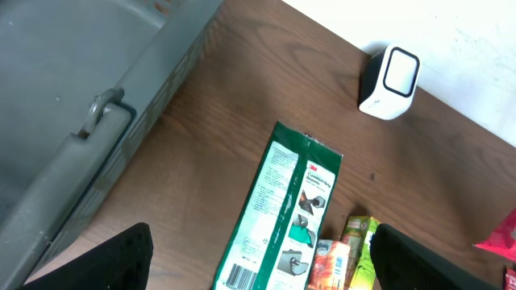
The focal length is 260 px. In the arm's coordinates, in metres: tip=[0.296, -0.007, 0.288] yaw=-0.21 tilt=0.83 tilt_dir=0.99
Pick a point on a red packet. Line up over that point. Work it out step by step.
Red packet: pixel (501, 242)
Going straight down, the gripper lands at: (179, 229)
Error right in the image ≈ 0.285 m
Error up in the image ≈ -0.010 m
Image right, in the arm's axes = (cos(yaw), sin(yaw)) = (cos(-0.21), sin(-0.21)) = (0.978, -0.208)
Image up, in the arm's axes = (-sin(yaw), cos(yaw)) = (0.208, 0.978)
Move = error right · image right + error up · image up = 0.285 · (0.978, -0.208) + (-0.010) · (0.208, 0.978) = (0.277, -0.069) m
Goal = tip + move = (0.296, -0.007) + (0.277, -0.069) = (0.573, -0.076) m
Distance to move = √(0.277² + (-0.069)²) = 0.285 m
Lined up already (within 0.02 m)? 0.285 ≥ 0.02, so no
